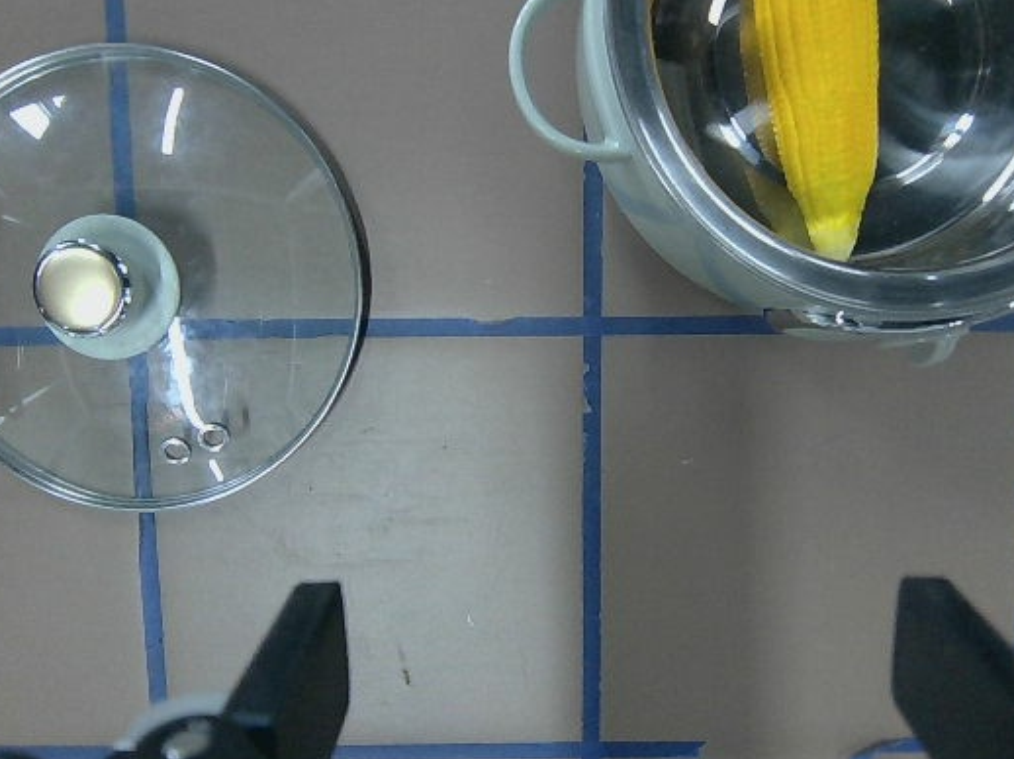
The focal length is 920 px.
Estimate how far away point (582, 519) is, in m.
0.497
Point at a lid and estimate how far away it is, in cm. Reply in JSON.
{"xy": [138, 298], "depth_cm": 43.2}
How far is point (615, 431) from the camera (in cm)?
49.1
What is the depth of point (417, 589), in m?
0.501
